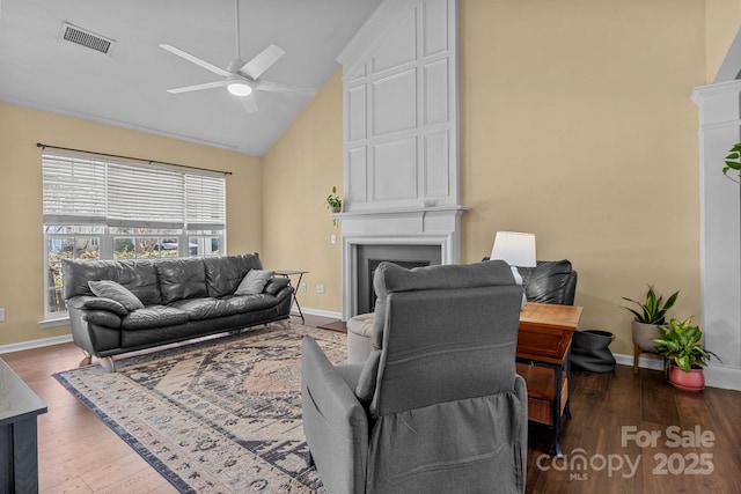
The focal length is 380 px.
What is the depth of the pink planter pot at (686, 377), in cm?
284.0
